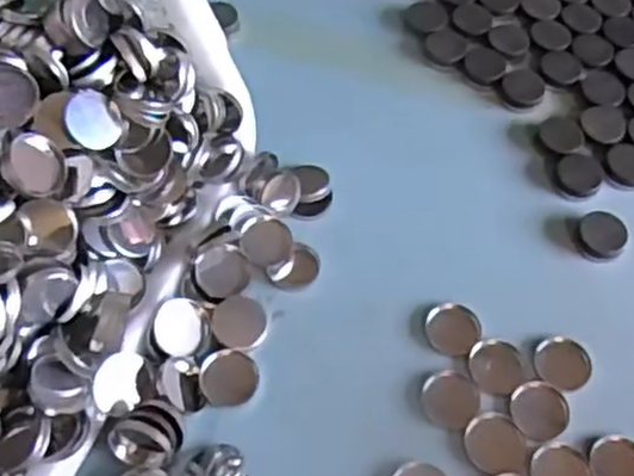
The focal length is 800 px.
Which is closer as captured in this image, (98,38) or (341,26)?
(98,38)

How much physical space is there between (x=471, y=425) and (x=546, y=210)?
0.560 feet

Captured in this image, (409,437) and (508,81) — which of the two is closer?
(409,437)

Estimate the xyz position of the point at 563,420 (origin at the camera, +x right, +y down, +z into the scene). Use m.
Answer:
(0.144, 0.106, 0.468)

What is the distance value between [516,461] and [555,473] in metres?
0.022

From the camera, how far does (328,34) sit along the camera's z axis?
633 mm

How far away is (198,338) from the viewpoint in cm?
49.1

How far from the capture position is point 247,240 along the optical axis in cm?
51.3

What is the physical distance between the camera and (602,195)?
0.552 meters

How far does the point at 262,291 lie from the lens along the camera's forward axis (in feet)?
1.686

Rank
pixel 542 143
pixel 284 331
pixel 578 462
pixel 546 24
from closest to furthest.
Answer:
pixel 578 462
pixel 284 331
pixel 542 143
pixel 546 24

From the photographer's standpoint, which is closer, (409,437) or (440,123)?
(409,437)

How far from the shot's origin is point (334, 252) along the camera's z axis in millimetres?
531

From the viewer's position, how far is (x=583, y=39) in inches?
24.40

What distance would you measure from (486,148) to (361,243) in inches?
4.99

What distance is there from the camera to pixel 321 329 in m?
0.503

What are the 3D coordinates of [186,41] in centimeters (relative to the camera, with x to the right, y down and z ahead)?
(-8.1, -12.3, 49.5)

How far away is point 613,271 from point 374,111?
0.685 feet

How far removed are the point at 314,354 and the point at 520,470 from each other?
0.449ft

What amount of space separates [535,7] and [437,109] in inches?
5.22

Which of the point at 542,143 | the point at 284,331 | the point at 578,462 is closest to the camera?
the point at 578,462

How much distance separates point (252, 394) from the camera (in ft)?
1.574

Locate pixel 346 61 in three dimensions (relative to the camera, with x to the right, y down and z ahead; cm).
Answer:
(2.3, -13.9, 62.1)
